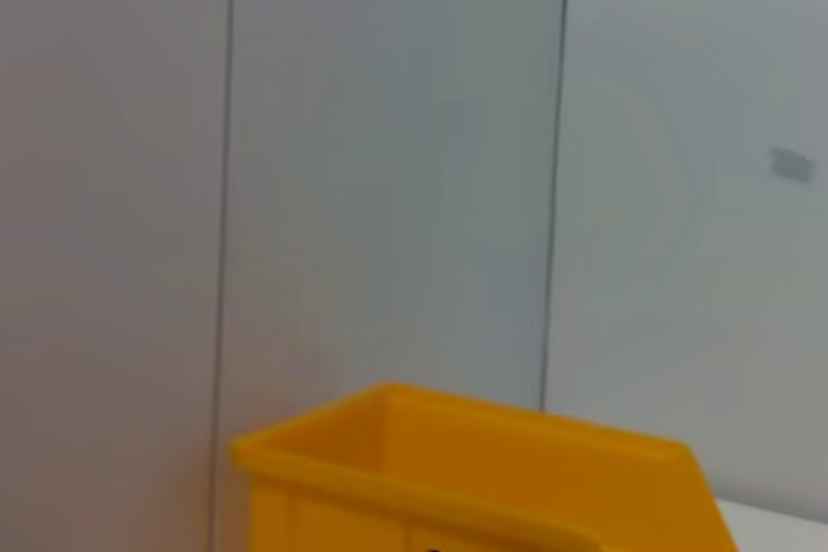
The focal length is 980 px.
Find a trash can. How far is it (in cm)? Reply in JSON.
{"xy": [459, 473], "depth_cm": 53.1}
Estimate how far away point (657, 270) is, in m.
0.78
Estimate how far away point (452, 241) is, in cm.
67.9
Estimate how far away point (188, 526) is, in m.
0.48
